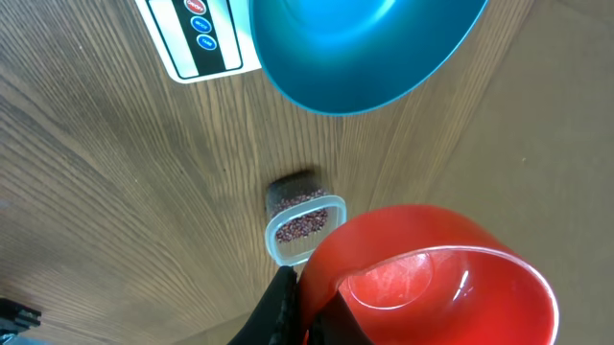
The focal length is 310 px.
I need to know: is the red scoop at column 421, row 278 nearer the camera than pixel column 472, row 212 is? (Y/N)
Y

